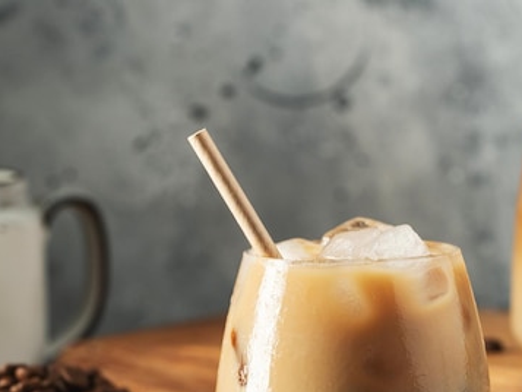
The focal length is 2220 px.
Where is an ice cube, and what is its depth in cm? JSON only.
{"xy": [375, 245], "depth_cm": 71.0}
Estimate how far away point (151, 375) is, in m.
0.971
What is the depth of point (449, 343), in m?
0.709
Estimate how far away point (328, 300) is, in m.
0.700
